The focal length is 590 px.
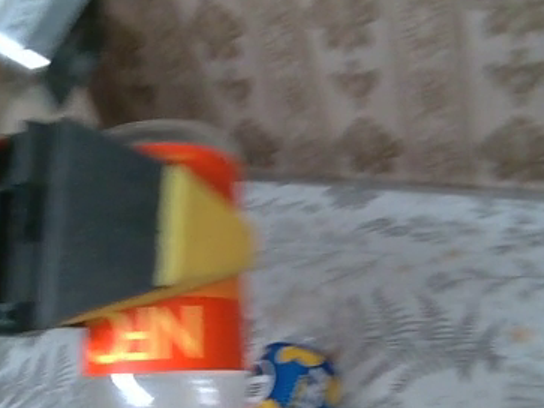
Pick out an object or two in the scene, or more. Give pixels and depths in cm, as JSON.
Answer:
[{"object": "blue-labelled bottle", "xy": [294, 398], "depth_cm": 33.9}, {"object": "orange-labelled bottle", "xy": [162, 386], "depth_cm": 17.6}]

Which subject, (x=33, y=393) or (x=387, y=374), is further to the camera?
(x=33, y=393)

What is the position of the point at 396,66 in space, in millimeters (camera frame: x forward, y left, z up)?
(543, -108, 120)

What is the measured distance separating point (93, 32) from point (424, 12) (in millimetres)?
344

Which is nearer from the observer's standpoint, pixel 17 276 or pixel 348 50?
pixel 17 276

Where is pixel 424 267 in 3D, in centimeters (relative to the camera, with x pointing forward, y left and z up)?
(48.1, -12.2, -5.2)

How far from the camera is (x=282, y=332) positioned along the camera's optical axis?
0.463 meters

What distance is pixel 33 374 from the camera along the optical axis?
50.2cm

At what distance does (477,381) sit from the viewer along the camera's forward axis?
0.381 m

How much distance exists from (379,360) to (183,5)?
16.06 inches

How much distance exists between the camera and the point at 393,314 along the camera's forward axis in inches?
17.66

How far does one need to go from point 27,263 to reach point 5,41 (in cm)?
8.3

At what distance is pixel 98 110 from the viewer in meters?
0.792

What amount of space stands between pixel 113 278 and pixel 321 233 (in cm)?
40.6

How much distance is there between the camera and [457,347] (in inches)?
16.05

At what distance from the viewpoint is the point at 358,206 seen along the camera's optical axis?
57.3cm

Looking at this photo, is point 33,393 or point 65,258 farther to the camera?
point 33,393

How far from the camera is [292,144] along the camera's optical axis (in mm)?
658
